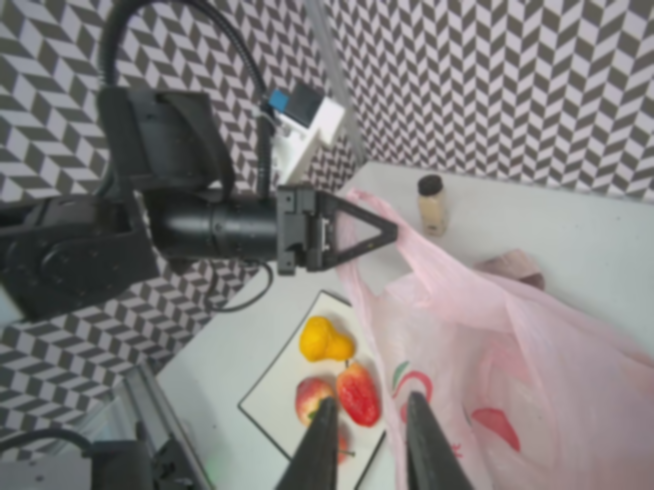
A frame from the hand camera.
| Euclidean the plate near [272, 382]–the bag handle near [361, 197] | 33.5 cm |
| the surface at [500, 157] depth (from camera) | 53.2 cm |
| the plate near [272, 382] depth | 44.8 cm |
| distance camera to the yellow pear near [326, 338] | 40.0 cm |
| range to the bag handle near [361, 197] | 26.6 cm |
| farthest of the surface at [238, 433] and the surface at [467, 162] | the surface at [467, 162] |
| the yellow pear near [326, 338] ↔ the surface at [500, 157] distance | 48.5 cm |
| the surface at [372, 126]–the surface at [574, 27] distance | 42.6 cm |
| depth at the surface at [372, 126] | 71.8 cm |
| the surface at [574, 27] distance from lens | 35.2 cm |
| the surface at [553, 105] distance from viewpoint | 42.0 cm |
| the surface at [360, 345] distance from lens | 42.7 cm |
